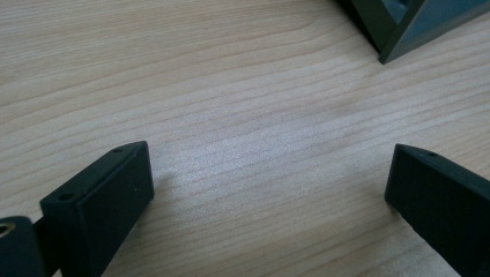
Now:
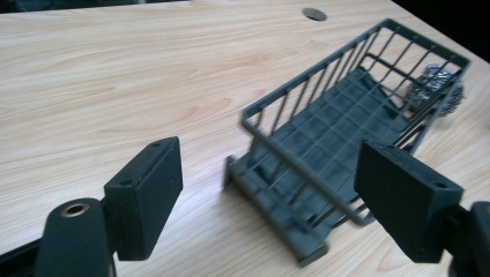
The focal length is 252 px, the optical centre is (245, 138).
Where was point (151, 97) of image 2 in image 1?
out of view
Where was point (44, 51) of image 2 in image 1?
out of view
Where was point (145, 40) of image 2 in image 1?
out of view
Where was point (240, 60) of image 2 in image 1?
out of view
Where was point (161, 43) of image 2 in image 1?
out of view
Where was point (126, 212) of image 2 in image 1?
on the gripper
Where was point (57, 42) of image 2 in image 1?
out of view
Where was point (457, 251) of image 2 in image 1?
on the gripper
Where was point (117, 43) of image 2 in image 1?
out of view
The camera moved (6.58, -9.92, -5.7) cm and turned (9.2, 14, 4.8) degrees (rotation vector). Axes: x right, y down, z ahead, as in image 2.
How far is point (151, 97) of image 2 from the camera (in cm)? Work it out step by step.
Match in image 1: out of view, so can't triangulate
Depth ≈ 28.2 cm
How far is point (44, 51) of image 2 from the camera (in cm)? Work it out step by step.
Match in image 1: out of view, so can't triangulate
Depth ≈ 29.7 cm
